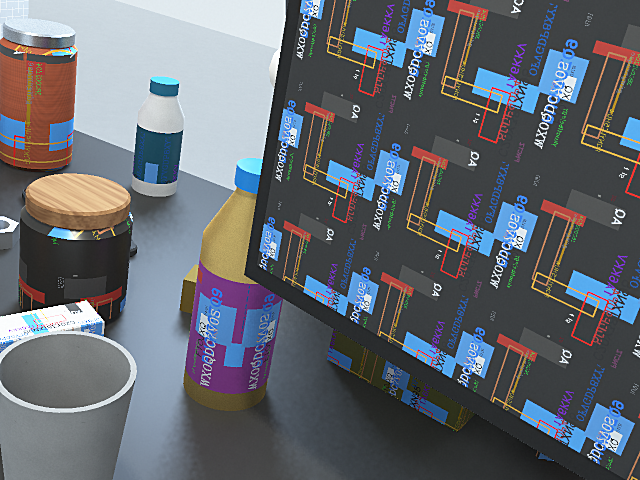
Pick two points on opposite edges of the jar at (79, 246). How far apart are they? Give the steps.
Physical size ≈ 7.9 cm
Edges: (20, 241), (129, 251)
Size in pixels = √((129 − 20)² + (251 − 241)²) = 109 px
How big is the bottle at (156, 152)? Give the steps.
Physical size ≈ 12.7 cm
Edges: (152, 195), (165, 77)
Size in pixels = √((165 − 152)² + (195 − 77)²) = 119 px
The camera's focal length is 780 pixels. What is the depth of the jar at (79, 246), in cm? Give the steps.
Distance = focal length × physical size ÷ size in pixels = 780 × 7.9 ÷ 109 = 56.5 cm
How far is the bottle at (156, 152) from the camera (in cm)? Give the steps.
Distance = focal length × physical size ÷ size in pixels = 780 × 12.7 ÷ 119 = 83.2 cm
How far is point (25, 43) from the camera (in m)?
0.791
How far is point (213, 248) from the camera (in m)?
0.501
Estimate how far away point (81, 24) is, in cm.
508.7
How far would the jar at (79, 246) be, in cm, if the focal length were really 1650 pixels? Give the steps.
Distance = focal length × physical size ÷ size in pixels = 1650 × 7.9 ÷ 109 = 119.6 cm
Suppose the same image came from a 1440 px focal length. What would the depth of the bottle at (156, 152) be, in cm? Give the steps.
Distance = focal length × physical size ÷ size in pixels = 1440 × 12.7 ÷ 119 = 153.7 cm
